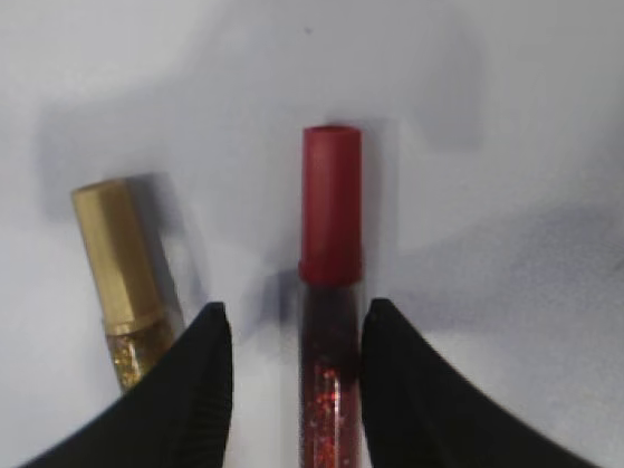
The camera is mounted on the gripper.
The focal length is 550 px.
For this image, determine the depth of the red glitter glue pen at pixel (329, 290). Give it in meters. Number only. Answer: 0.113
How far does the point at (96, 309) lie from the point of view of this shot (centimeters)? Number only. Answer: 13.3
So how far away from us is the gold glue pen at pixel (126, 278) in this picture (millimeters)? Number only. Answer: 118
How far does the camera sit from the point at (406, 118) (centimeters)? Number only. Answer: 11.5
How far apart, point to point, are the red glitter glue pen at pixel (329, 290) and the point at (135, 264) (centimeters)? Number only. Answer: 4.3
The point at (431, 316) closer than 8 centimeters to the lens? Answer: No.
